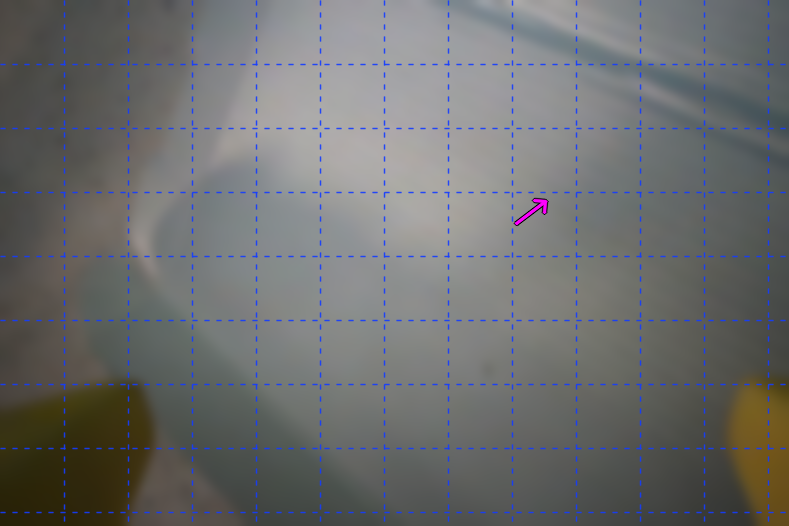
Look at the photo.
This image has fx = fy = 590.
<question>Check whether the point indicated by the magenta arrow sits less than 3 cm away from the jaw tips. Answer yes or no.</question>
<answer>No.</answer>
